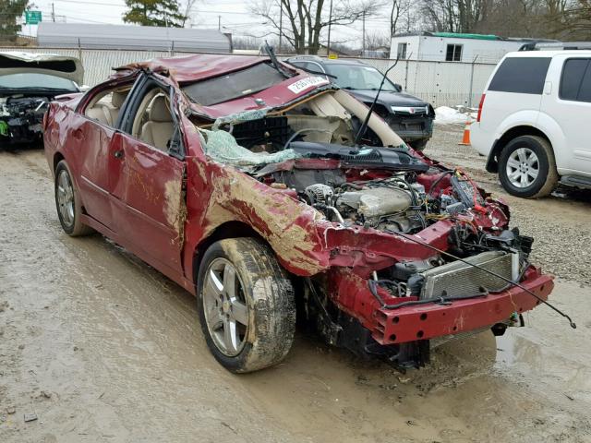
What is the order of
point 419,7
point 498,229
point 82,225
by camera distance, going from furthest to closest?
point 419,7
point 82,225
point 498,229

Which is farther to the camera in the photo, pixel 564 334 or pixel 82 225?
pixel 82 225

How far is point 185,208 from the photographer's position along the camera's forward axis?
3.84 metres

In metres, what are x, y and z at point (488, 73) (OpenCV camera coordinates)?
(7.79, -6.00, 23.88)

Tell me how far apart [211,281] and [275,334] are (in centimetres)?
60

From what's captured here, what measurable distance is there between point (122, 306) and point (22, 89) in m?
8.38

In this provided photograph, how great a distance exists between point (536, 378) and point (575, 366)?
1.16 feet

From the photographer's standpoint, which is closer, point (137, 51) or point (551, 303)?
point (551, 303)

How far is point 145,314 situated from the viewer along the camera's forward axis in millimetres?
4281

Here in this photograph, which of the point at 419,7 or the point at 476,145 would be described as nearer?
the point at 476,145

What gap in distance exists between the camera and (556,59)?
813cm

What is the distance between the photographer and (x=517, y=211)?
7590mm

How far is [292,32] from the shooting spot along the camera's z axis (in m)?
40.5

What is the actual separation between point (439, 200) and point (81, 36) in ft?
102

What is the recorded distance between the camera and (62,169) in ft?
19.1

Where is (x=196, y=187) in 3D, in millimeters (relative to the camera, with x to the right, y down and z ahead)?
(-629, -214, 3740)

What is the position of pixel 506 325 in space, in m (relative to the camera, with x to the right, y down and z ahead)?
(1.28, 0.63, 3.59)

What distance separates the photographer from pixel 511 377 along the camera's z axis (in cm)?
366

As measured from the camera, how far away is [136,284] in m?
4.80

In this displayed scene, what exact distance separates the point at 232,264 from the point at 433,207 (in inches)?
56.5

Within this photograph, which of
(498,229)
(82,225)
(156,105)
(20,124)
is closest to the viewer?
(498,229)

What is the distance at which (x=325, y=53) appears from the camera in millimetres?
48469

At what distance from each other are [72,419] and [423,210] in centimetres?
239
